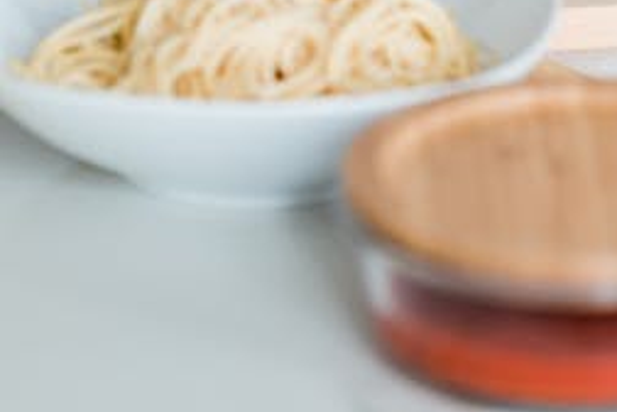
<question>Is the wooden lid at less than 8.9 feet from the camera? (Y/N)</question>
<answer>Y.</answer>
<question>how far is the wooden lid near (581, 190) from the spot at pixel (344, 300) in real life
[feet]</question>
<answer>The distance separating the spot at pixel (344, 300) and the wooden lid near (581, 190) is roughly 0.4 feet.</answer>
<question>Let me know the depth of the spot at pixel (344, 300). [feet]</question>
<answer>Looking through the camera, the spot at pixel (344, 300) is about 4.8 feet away.</answer>
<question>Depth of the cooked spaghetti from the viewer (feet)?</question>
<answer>From the lens, the cooked spaghetti is about 4.9 feet away.</answer>
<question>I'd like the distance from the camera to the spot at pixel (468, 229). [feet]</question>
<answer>The spot at pixel (468, 229) is at a depth of 4.5 feet.</answer>
